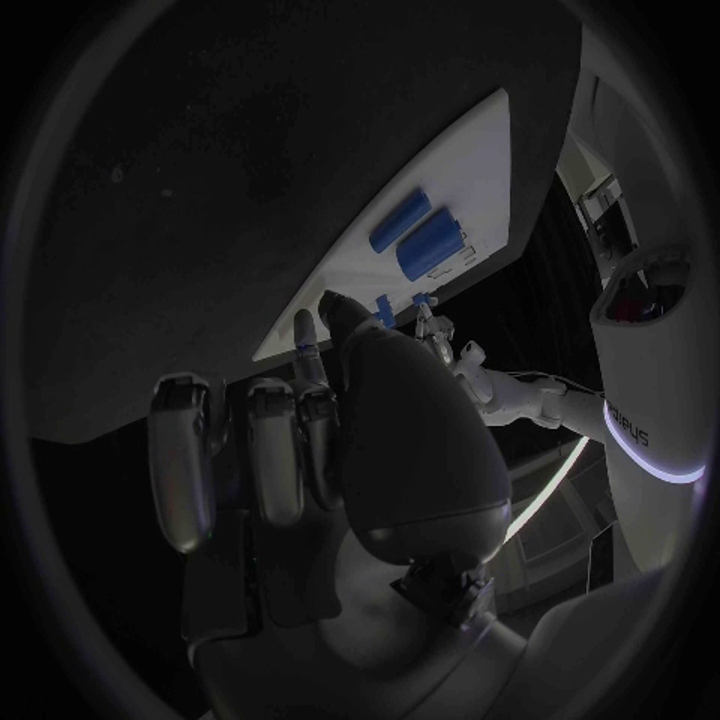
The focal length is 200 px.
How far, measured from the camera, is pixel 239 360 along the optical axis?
1.004ft

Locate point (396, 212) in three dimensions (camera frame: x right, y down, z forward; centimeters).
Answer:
(3.1, -8.6, 13.2)

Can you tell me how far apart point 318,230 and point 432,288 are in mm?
390

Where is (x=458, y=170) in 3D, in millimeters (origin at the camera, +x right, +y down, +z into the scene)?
(75, -109, 111)

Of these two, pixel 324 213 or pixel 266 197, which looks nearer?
pixel 266 197

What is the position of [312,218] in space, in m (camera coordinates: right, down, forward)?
(-0.027, -0.075, 0.122)

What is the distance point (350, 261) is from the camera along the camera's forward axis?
183mm

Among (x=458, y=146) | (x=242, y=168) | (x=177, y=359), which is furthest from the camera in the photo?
(x=177, y=359)

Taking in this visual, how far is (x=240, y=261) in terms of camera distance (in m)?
0.123

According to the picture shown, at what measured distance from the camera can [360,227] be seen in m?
0.138

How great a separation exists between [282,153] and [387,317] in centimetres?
23.0

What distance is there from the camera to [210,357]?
9.15 inches

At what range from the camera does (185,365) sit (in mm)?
205

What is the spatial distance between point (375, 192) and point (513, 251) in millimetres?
649

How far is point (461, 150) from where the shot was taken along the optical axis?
9.3 centimetres

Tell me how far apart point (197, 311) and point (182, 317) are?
1.4 cm

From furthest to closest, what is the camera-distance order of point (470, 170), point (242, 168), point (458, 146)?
1. point (470, 170)
2. point (458, 146)
3. point (242, 168)

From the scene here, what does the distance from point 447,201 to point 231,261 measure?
0.175 meters

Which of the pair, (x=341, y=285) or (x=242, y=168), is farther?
(x=341, y=285)

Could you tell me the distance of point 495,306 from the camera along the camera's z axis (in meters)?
1.410

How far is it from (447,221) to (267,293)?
0.563 feet

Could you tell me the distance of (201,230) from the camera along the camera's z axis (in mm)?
84

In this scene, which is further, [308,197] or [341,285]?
[341,285]
